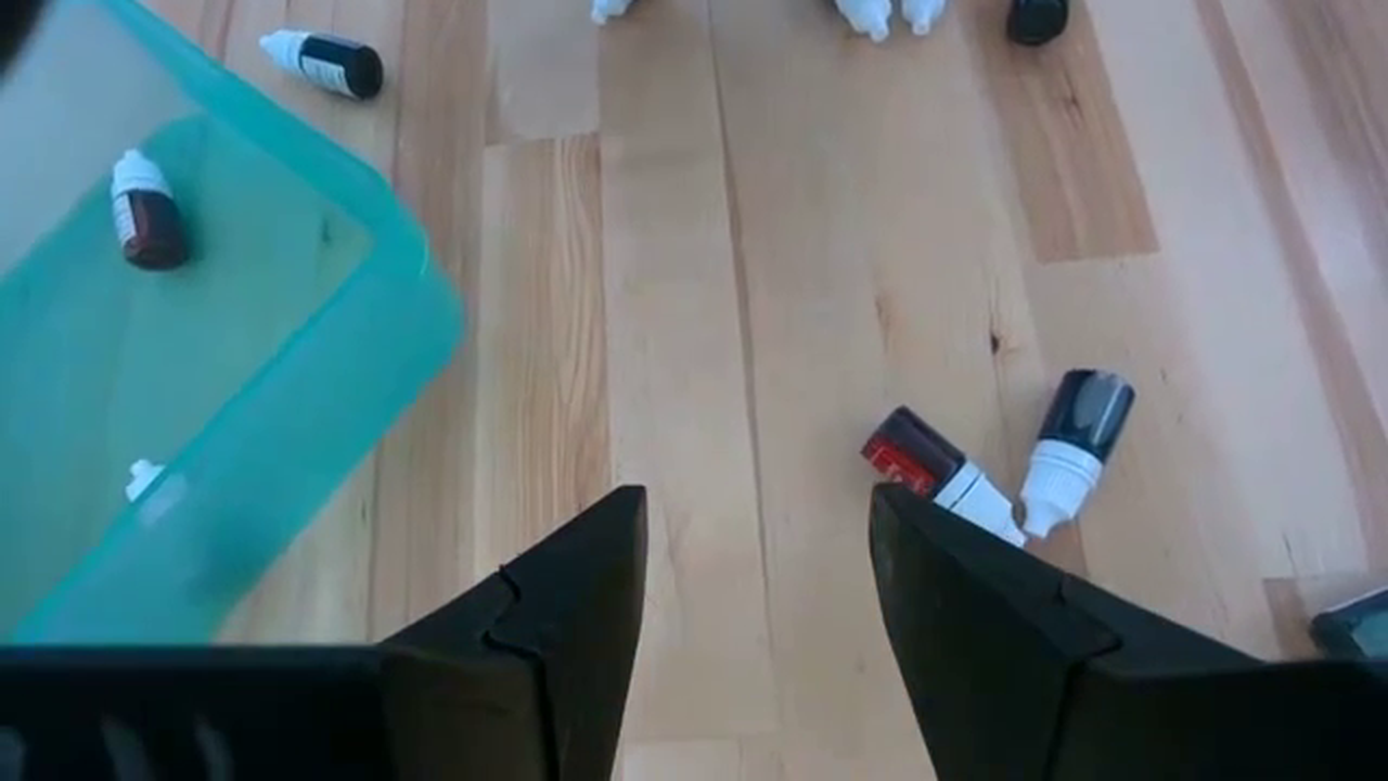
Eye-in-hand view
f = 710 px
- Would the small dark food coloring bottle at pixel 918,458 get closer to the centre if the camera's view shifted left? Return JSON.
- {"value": "no"}
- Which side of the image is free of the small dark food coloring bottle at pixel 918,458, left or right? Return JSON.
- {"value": "left"}
